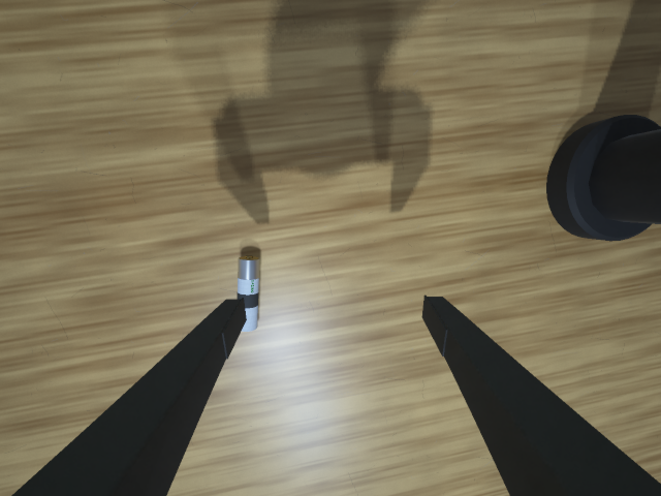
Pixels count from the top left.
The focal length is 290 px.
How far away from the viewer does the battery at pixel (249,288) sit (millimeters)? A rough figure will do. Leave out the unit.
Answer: 194
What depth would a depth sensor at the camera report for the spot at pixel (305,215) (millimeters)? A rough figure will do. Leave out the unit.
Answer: 206
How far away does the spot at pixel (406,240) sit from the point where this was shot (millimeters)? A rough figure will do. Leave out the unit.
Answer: 217
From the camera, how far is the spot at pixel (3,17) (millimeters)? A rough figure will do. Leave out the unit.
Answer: 169
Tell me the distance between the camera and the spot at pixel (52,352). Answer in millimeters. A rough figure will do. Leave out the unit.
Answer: 199
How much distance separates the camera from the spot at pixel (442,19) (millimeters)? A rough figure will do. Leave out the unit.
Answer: 197
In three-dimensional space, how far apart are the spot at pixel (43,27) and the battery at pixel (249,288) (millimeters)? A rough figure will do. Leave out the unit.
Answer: 197
